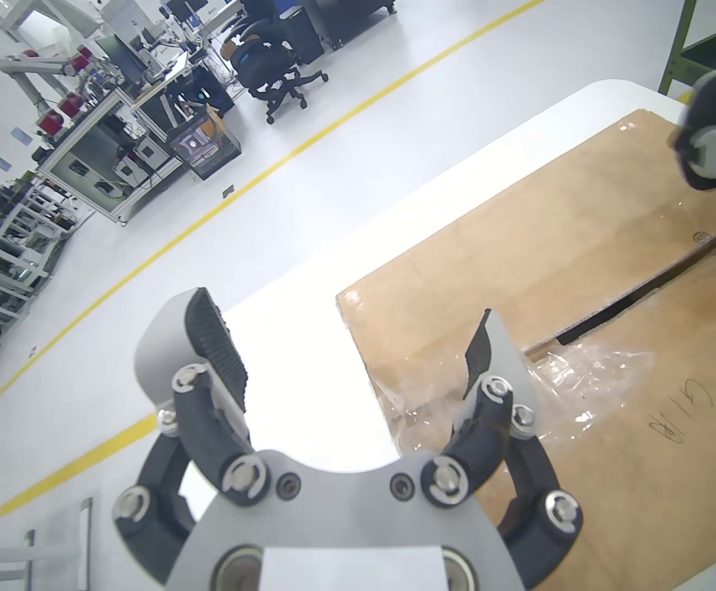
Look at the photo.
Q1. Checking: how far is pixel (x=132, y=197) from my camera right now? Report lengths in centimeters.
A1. 270.0 centimeters.

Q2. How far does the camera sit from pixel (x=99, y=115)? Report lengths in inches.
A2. 88.3 inches.

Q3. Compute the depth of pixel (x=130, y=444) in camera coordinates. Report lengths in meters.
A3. 1.361 meters.

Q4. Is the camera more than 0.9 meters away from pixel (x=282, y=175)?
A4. Yes.

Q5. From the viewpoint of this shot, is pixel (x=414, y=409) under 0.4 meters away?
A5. Yes.

